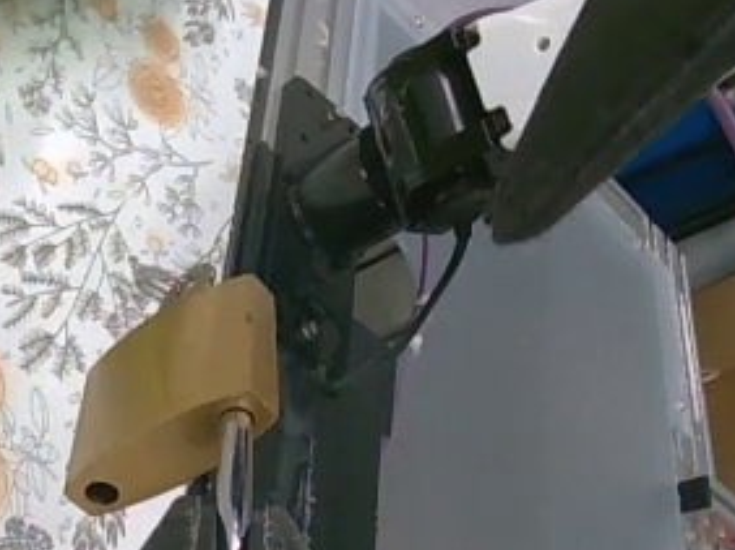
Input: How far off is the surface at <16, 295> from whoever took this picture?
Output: 43.3 centimetres.
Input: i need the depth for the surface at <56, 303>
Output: 44.9 centimetres.
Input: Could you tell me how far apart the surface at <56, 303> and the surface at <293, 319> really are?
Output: 15.5 centimetres.
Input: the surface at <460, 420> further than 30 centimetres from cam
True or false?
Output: True.
